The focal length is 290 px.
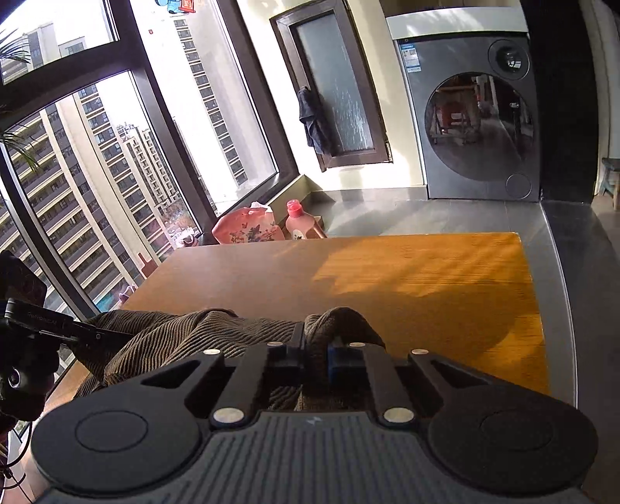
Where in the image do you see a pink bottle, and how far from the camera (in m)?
(298,223), 1.144 m

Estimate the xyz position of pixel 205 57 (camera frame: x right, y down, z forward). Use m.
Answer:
(-0.583, -1.099, 1.178)

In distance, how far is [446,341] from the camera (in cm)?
21.1

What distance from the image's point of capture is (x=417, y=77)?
3.407 ft

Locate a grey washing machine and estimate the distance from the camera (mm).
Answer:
(476,116), 1017 mm

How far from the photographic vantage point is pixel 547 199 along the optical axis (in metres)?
1.06

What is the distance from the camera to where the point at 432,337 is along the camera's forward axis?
0.22 meters

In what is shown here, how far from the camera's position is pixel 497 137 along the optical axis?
3.367ft

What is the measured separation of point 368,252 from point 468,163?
3.837 feet

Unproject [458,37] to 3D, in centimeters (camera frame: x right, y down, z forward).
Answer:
(61.1, -96.3, 82.9)

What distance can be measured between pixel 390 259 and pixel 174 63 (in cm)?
139.7

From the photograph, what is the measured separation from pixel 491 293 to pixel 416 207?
129.8 centimetres

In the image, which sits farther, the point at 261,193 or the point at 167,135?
the point at 261,193

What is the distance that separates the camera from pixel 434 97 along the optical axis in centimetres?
106.2

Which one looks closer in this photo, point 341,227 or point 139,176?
point 139,176

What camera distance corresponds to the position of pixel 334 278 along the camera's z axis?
321mm

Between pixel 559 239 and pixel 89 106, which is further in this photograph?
pixel 559 239

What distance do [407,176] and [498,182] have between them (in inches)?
19.67

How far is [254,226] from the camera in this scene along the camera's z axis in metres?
1.13
